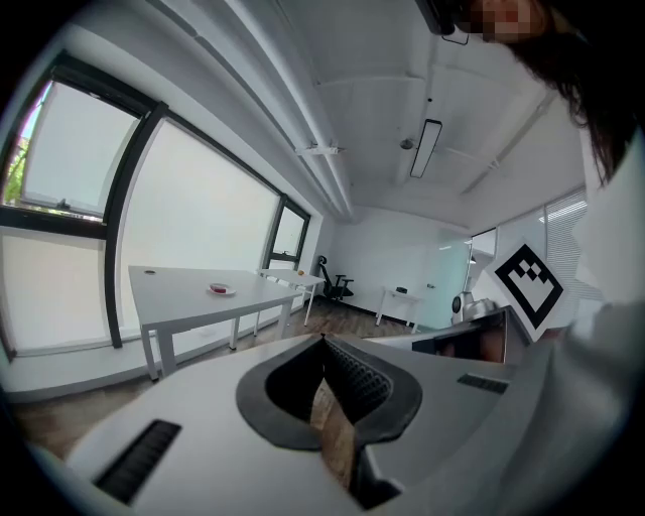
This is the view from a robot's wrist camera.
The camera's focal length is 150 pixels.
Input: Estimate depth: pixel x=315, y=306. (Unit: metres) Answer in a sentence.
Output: It's 2.93 m away.
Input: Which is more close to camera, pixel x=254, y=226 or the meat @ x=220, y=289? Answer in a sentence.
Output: That's the meat @ x=220, y=289.
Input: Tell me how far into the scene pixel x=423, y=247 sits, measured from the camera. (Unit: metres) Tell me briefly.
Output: 2.80 m or so.
